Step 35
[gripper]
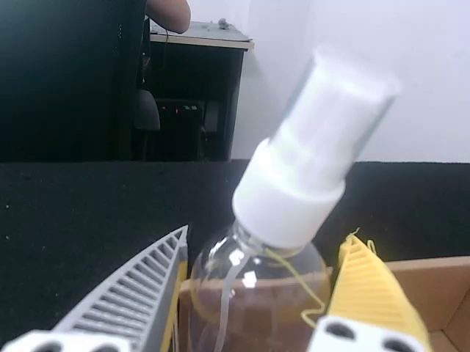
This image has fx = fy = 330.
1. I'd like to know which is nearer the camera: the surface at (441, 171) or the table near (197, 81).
It's the surface at (441, 171).
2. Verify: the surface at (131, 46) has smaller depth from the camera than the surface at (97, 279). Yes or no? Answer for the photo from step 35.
No
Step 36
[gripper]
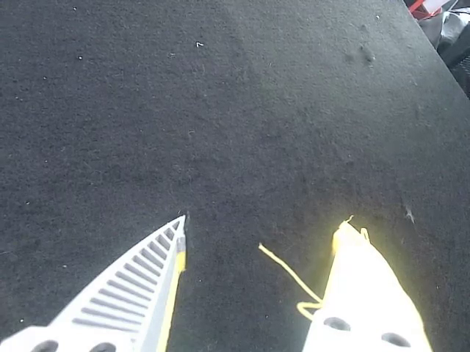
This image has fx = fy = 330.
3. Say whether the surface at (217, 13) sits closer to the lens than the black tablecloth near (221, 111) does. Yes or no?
No
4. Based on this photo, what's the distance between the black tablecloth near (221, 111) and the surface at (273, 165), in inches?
Best guess: 2.4 inches.
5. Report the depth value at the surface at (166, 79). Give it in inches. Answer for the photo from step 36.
That's 10.4 inches.
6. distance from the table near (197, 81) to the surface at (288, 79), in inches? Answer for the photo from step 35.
My estimate is 15.0 inches.
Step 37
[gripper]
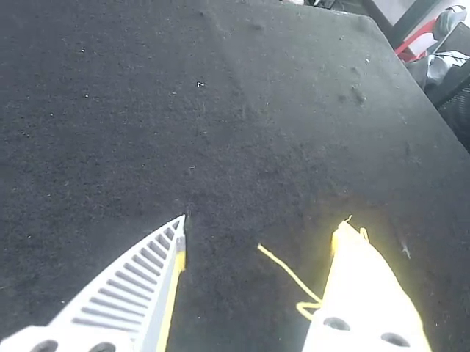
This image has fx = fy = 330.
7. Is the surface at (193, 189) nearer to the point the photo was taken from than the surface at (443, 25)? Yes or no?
Yes
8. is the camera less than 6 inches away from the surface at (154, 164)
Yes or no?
No
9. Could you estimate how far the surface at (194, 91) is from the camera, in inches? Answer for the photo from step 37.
The surface at (194, 91) sits about 11.8 inches away.
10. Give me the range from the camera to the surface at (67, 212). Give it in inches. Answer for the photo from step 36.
About 7.8 inches from the camera.
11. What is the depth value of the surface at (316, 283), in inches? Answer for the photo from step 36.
Roughly 9.2 inches from the viewpoint.
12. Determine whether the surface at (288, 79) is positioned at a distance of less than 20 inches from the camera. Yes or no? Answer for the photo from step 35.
No
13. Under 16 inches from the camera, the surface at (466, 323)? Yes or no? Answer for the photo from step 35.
Yes
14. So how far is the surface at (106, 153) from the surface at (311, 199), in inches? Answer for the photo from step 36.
approx 6.1 inches
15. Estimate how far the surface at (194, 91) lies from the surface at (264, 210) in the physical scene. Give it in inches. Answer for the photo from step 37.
Approximately 4.9 inches.
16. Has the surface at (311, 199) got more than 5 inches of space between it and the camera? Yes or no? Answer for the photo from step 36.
Yes
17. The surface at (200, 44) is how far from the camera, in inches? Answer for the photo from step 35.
Approximately 51.2 inches.
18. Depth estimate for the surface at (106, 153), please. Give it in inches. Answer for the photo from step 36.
The depth is 8.7 inches.
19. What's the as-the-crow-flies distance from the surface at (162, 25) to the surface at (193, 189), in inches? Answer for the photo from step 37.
Looks like 7.1 inches.
